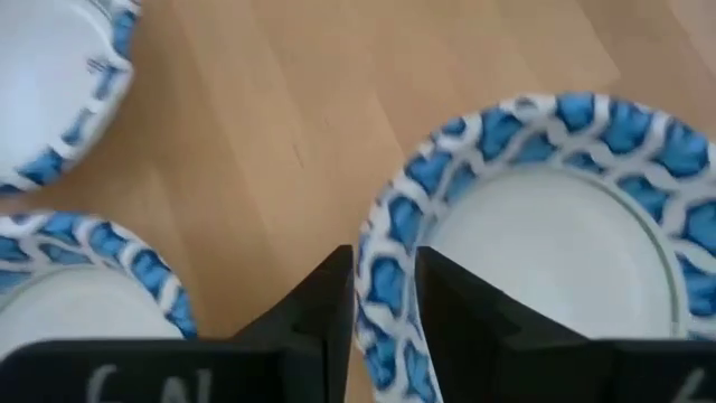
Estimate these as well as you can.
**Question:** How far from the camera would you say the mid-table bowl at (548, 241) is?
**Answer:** 0.200 meters

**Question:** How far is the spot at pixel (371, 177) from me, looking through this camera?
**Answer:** 0.214 meters

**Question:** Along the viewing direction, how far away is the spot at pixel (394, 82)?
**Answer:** 0.223 meters

